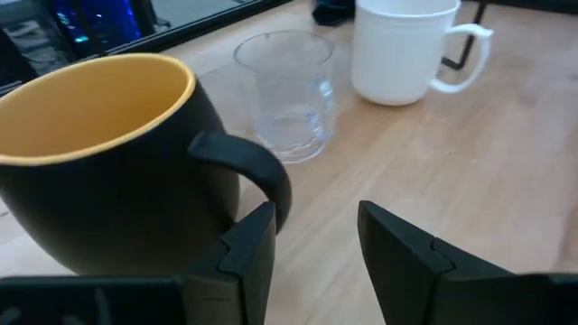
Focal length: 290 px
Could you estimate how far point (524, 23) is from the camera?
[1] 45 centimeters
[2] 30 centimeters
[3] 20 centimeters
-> [1] 45 centimeters
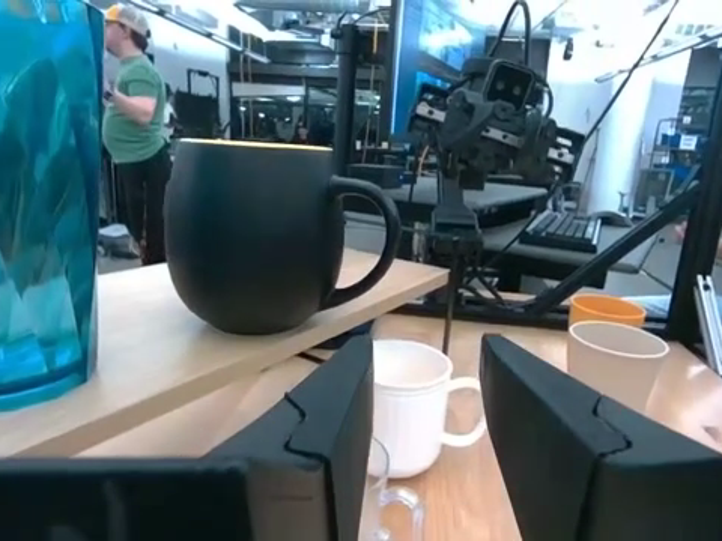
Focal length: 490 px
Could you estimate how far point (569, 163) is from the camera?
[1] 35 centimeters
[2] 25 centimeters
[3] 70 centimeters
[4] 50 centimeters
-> [4] 50 centimeters
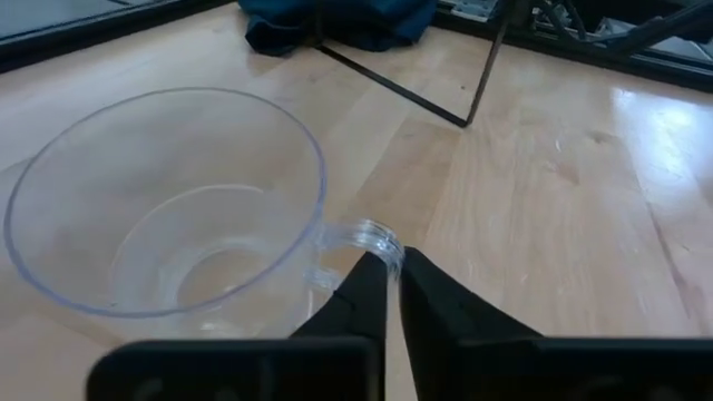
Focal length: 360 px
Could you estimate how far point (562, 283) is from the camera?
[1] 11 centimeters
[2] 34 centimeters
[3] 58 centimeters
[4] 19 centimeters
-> [4] 19 centimeters
